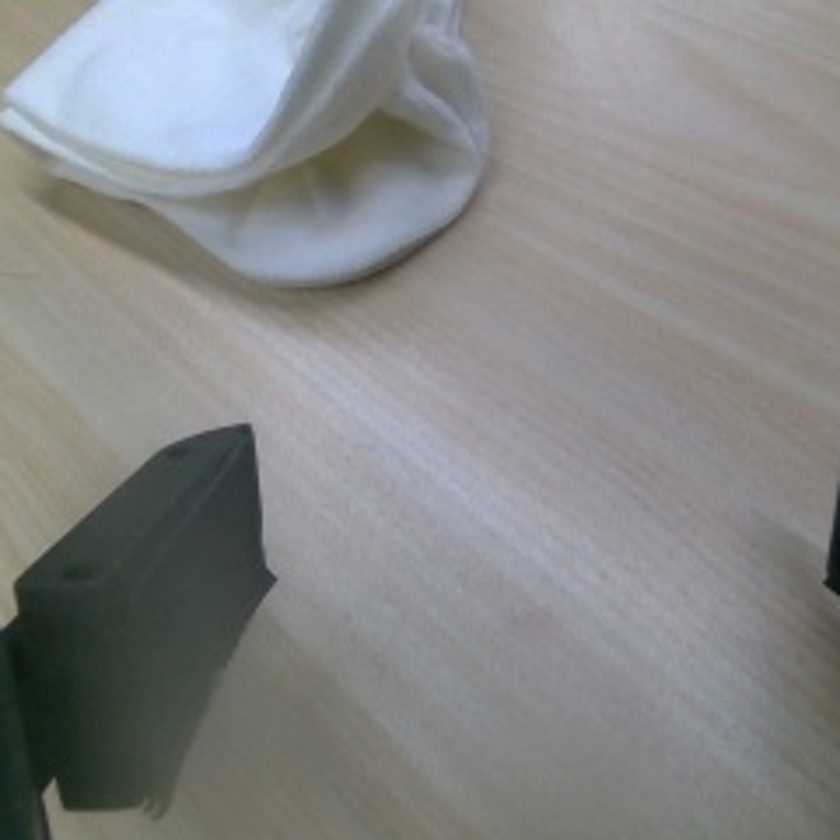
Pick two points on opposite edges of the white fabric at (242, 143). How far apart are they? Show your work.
Actual span ≈ 9.4 cm
Edges: (22, 143), (488, 143)
Apparent span = 488 - 22 = 466 px
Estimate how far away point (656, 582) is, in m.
0.11
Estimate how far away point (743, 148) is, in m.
0.16
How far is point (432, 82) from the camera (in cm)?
14.5
